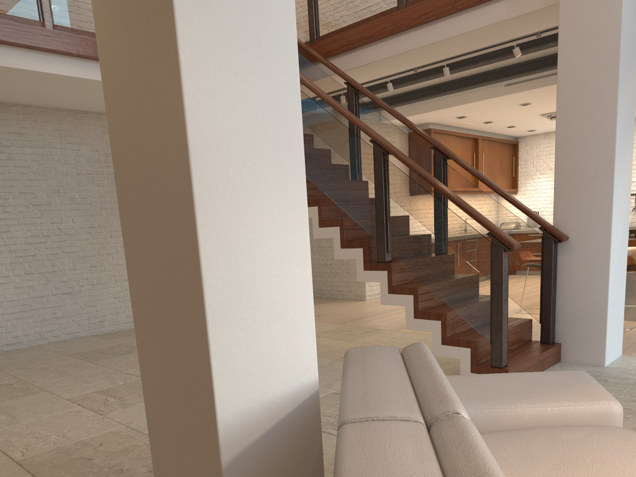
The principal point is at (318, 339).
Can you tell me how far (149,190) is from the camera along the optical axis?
165 cm

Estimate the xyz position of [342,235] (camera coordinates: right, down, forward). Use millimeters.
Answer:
(214, -910, 4720)

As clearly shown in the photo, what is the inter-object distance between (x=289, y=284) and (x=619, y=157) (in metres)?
3.53

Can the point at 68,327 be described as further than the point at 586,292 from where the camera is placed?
Yes

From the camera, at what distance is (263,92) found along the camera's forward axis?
1634 millimetres

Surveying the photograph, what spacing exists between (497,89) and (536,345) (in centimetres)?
447

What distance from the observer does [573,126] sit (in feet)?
13.8

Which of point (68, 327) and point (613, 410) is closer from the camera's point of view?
point (613, 410)

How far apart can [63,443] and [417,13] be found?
4.80 m

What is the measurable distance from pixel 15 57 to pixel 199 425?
506 cm

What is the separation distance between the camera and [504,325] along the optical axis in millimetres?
3874

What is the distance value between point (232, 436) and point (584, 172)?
3796 millimetres

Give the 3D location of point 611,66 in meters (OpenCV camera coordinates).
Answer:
(2.14, -1.99, 3.95)

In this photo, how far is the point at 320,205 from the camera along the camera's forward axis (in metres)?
4.83

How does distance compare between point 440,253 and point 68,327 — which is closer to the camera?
point 440,253

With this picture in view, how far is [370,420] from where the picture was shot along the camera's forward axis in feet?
4.79

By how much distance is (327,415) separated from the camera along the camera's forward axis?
3.65m

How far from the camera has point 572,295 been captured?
14.6ft

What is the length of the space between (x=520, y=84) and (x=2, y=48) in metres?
6.00

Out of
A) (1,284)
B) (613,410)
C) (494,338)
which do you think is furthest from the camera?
(1,284)

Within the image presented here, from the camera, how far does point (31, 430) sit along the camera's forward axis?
370 cm

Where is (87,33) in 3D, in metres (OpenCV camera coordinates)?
(-2.30, -3.06, 5.42)

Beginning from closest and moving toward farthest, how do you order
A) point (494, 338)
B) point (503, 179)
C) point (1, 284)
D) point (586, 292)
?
point (494, 338) < point (586, 292) < point (1, 284) < point (503, 179)
